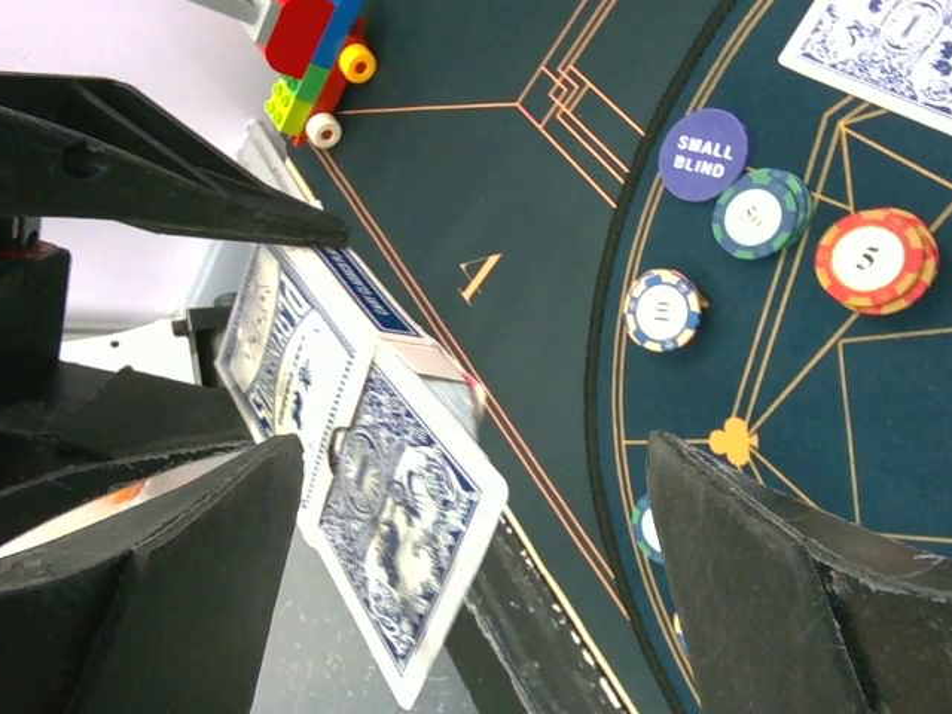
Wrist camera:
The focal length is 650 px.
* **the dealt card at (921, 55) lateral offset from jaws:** right by 0.191 metres
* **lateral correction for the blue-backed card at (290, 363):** left
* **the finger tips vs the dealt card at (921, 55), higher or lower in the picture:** lower
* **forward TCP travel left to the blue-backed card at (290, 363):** 0.043 metres
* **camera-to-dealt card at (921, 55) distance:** 0.270 metres
